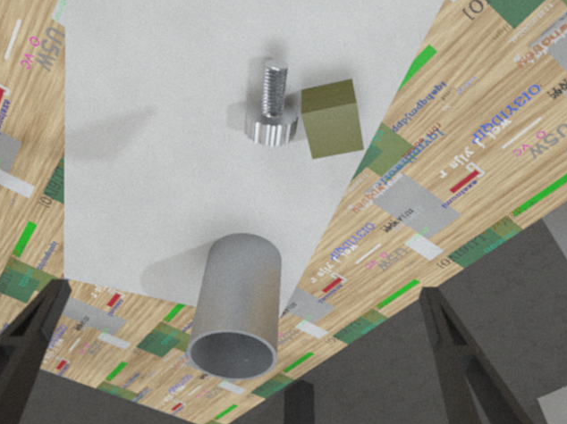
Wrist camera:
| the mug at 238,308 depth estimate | 36 cm |
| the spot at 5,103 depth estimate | 35 cm |
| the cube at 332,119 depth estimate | 31 cm |
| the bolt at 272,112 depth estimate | 32 cm |
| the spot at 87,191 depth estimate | 40 cm |
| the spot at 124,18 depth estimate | 31 cm |
